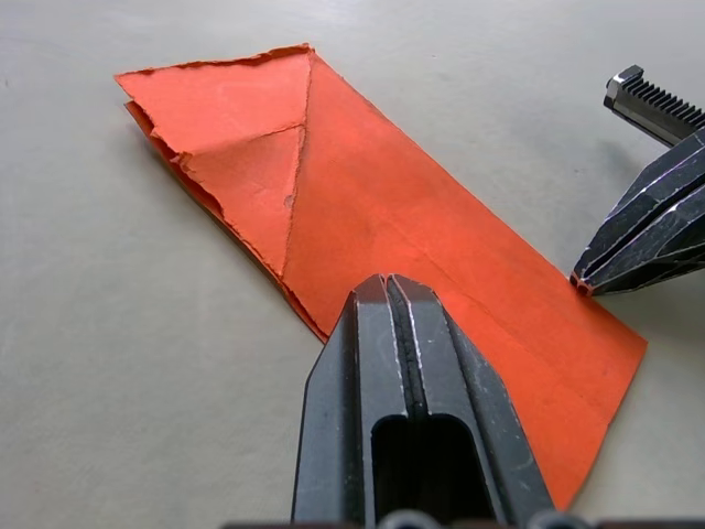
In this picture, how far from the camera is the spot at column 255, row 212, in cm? 10.9 centimeters
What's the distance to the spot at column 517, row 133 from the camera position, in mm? 160 millimeters
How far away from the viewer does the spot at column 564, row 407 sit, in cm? 10.2 centimeters
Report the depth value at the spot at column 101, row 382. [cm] 8.4 centimeters
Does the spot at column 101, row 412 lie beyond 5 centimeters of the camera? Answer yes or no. Yes
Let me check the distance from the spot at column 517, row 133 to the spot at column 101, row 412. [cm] 15.5 centimeters
